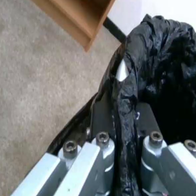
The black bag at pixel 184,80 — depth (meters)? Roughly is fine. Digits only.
0.20

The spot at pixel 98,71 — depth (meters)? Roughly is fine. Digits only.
0.76

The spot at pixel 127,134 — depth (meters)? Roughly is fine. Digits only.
0.10

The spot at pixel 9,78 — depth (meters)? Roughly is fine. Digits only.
0.48

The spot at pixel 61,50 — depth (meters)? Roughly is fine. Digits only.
0.67

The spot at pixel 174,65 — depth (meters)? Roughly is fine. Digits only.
0.19

